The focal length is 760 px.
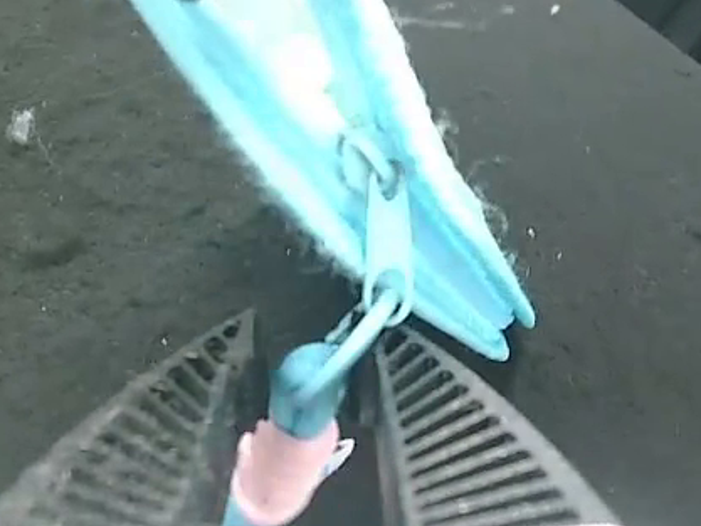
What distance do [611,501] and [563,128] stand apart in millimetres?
180

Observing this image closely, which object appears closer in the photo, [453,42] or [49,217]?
[49,217]

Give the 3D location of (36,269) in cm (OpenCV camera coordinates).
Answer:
(-10.4, 0.2, 25.3)

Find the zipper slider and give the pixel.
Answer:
[367,162]

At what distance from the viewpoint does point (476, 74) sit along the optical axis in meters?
0.373

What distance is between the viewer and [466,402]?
0.110 meters

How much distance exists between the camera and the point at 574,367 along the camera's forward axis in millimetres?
287

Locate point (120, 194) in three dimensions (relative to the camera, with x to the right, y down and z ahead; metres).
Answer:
(-0.085, -0.025, 0.278)

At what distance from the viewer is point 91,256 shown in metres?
0.261

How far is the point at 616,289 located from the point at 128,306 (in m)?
0.193

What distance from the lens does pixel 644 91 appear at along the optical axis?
0.402m

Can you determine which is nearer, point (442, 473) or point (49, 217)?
point (442, 473)

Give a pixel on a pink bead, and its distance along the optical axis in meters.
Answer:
(284, 469), 0.146 meters

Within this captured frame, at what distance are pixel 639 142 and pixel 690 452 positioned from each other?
161 millimetres

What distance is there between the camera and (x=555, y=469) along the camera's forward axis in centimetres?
9.6

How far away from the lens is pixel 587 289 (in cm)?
31.0

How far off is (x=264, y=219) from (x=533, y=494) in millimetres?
208

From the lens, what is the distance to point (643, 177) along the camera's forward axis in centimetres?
35.9
